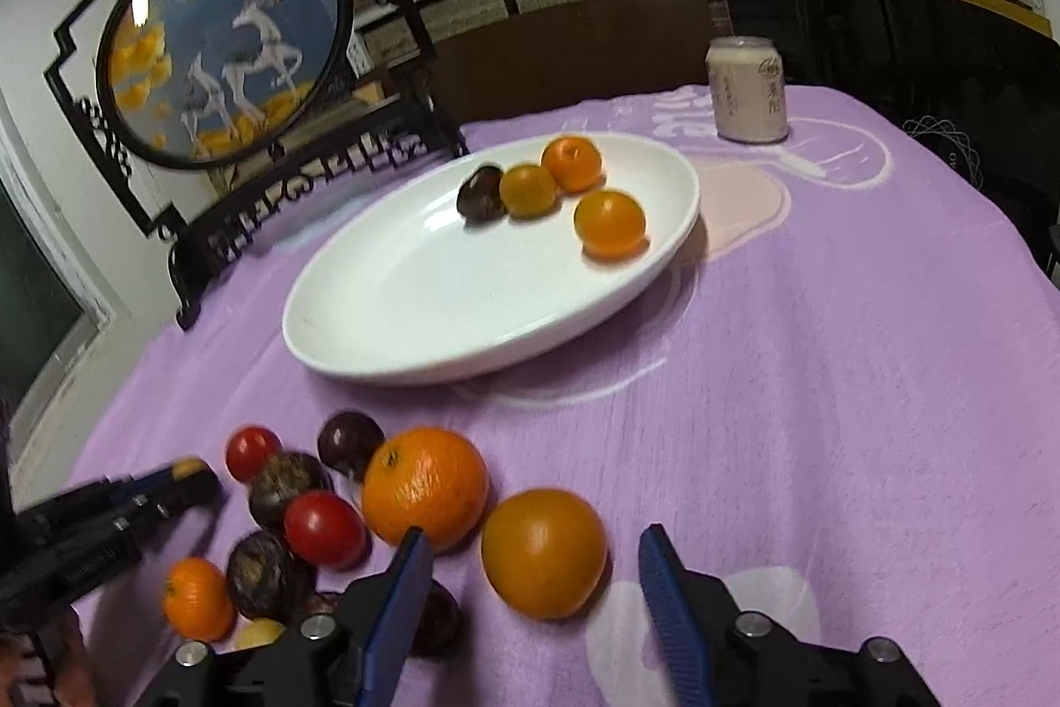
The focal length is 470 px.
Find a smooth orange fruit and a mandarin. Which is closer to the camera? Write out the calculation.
Smooth orange fruit: at (543, 553), depth: about 11.8 cm
Mandarin: at (424, 488), depth: about 14.1 cm
Depths: 11.8 < 14.1
Closer: smooth orange fruit
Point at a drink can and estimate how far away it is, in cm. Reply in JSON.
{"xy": [747, 100], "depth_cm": 27.6}
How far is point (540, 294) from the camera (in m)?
0.228
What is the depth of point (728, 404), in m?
0.159
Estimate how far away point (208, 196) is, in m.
1.119
